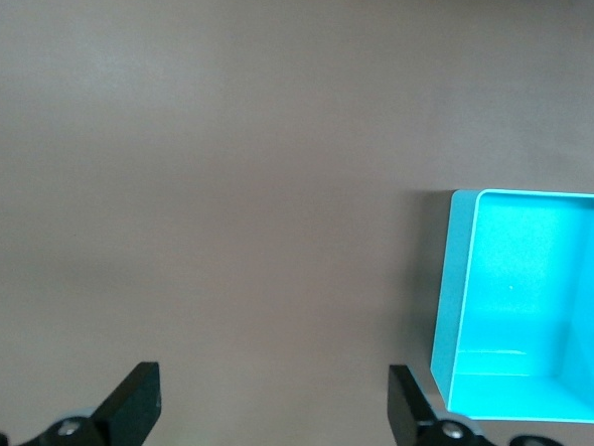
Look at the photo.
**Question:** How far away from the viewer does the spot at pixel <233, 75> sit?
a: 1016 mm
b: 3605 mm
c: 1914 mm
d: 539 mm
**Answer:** d: 539 mm

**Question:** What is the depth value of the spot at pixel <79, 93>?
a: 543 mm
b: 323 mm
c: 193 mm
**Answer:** a: 543 mm

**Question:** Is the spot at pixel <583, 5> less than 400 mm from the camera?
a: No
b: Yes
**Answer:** a: No

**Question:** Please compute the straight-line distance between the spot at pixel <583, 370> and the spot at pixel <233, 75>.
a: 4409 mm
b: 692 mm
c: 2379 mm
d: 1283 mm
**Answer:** b: 692 mm

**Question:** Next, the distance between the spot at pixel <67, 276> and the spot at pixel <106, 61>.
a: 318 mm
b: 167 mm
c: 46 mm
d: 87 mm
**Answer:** a: 318 mm

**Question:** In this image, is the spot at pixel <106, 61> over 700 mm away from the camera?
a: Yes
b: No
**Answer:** b: No

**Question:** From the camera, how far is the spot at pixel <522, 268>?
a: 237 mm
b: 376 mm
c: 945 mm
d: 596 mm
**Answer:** d: 596 mm

